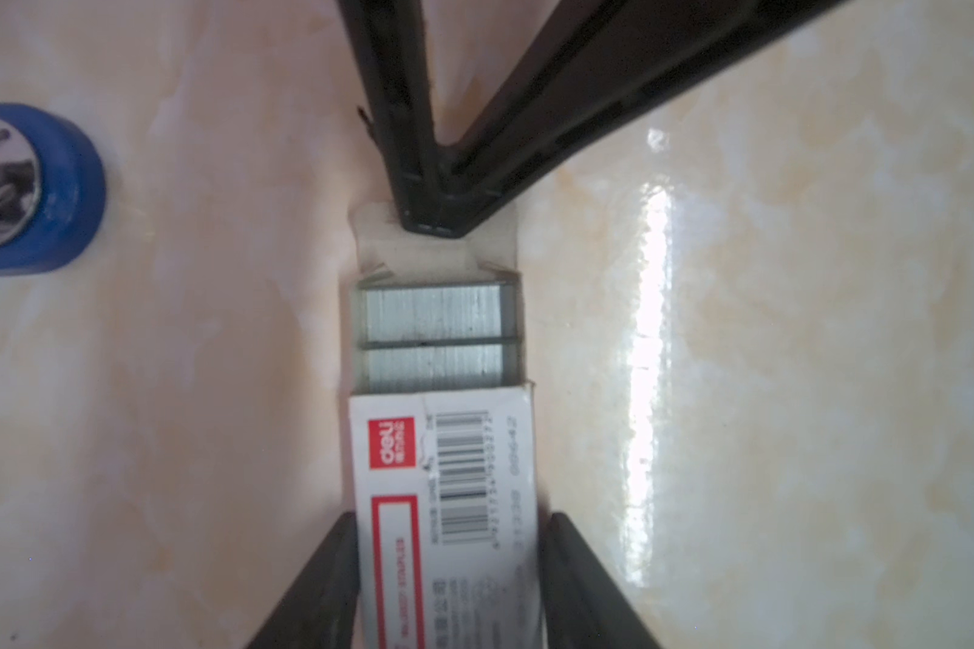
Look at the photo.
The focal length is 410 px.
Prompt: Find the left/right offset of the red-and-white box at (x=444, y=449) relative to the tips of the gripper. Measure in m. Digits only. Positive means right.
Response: -0.001

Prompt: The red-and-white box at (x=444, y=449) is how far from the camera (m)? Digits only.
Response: 0.083

